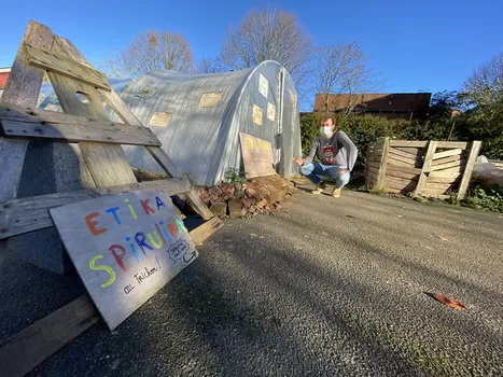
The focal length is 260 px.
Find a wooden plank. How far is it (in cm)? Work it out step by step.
Location: (93, 153)
Opposite edges: (54, 44), (116, 184)
Size in pixels = √((116 - 54)² + (184 - 44)²) = 153 px
Physical size ≈ 81.4 cm
Depth = focal length × physical size / size in pixels = 260 × 81.4 / 153 = 138.3 cm
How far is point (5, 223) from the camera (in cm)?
97.7
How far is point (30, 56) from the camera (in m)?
1.248
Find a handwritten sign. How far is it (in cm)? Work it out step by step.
Location: (124, 248)
Opposite edges: (59, 233), (190, 263)
Size in pixels = √((190 - 59)² + (263 - 233)²) = 134 px
Physical size ≈ 59.9 cm
Depth = focal length × physical size / size in pixels = 260 × 59.9 / 134 = 116.2 cm
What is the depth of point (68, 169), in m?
1.299
